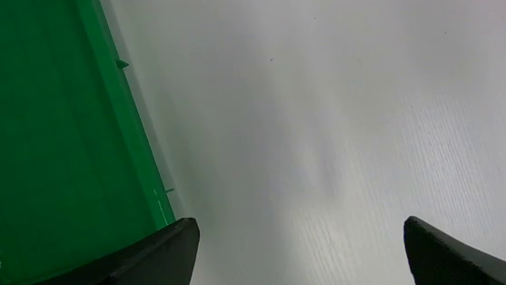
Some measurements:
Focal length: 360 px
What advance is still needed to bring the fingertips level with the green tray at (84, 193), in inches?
Looks like 5.1 inches.
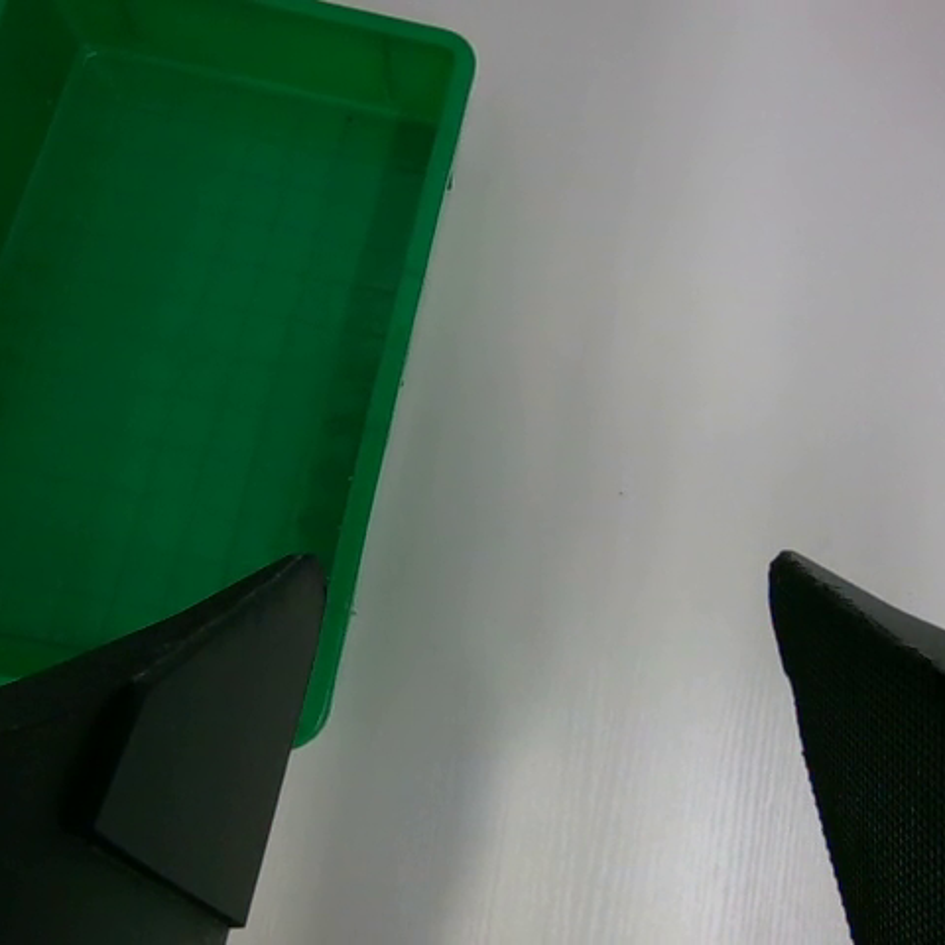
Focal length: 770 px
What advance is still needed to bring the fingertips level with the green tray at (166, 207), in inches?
Looks like 12.1 inches.
